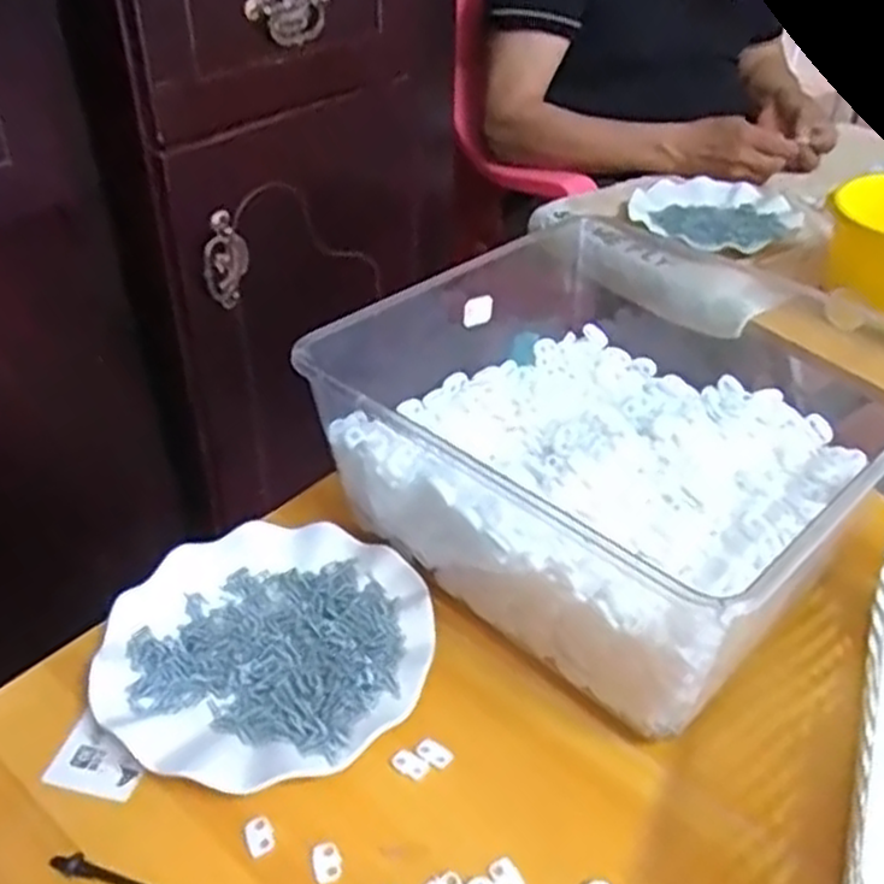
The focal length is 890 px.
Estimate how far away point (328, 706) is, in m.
0.50
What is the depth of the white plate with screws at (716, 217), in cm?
100.6
